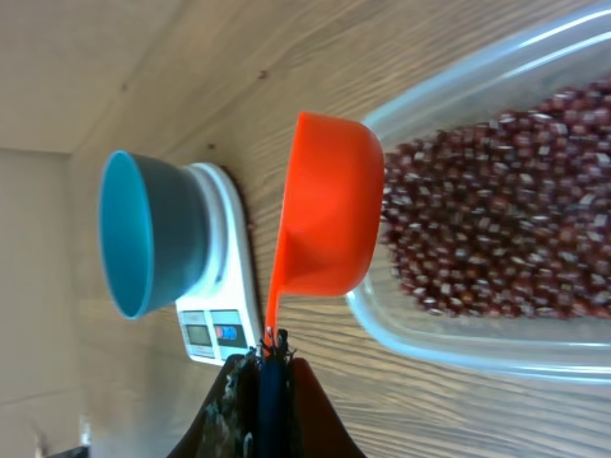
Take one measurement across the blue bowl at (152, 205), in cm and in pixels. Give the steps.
Actual size ≈ 13.7 cm
Edge pixels: (153, 159), (153, 309)
Apparent size = 309 - 159 = 150 px
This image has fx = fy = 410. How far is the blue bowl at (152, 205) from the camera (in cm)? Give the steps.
Depth = focal length · actual size / apparent size = 410 · 13.7 / 150 = 37.4 cm
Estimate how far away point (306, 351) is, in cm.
35.2
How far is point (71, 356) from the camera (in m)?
1.06
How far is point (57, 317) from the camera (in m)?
1.05
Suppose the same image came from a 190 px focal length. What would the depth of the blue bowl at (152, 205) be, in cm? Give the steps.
Depth = focal length · actual size / apparent size = 190 · 13.7 / 150 = 17.4 cm
